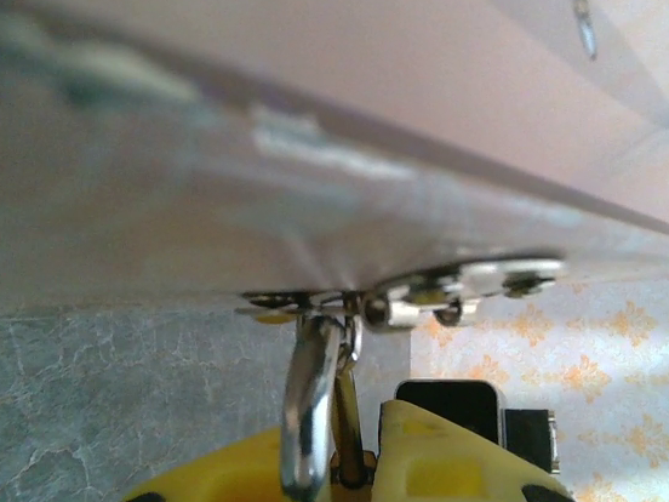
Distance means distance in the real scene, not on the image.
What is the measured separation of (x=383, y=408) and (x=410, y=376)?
0.62 m

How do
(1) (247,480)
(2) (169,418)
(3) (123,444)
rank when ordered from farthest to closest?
(2) (169,418) → (3) (123,444) → (1) (247,480)

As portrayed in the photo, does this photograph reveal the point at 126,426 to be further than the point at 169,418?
No

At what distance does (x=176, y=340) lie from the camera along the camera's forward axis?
0.20 meters

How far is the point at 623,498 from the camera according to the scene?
0.54 meters

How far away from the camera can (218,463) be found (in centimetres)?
7.0

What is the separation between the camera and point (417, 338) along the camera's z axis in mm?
689

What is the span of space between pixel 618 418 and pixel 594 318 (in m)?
0.13

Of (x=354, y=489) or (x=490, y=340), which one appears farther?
(x=490, y=340)

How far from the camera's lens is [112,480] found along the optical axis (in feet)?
0.55

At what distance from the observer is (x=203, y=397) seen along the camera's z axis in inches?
8.50

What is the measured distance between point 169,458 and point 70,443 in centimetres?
5.0

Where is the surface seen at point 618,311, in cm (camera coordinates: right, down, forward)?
(37.2, 7.9, 60.8)

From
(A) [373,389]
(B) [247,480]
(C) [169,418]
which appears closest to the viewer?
(B) [247,480]

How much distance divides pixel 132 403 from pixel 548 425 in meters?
0.16

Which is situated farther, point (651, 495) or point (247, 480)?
point (651, 495)

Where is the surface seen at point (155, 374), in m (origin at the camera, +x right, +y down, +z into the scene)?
(-0.070, 0.049, 0.189)

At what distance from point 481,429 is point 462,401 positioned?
0.01 meters

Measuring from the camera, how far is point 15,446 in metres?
0.14

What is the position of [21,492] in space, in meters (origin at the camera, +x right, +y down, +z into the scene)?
(-0.089, 0.069, 0.137)

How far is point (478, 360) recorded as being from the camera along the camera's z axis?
65.1 centimetres

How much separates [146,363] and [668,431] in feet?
2.03

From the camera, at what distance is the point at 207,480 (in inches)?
2.58
